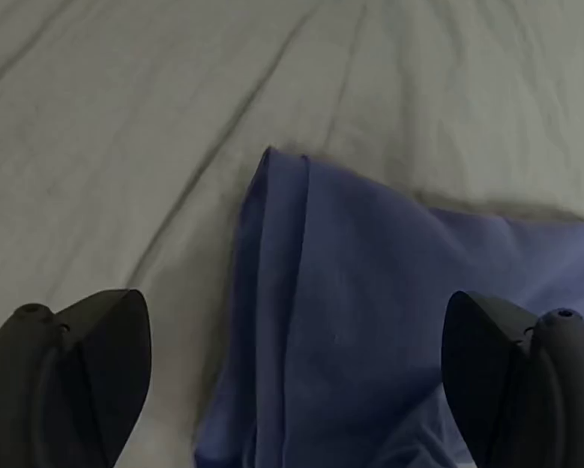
Looking through the camera, the point at (329, 136) is about 21.9cm away.
The photo places the point at (181, 140) at a depth of 17.3cm.
The distance from the camera to the point at (52, 153) is 14.4cm.
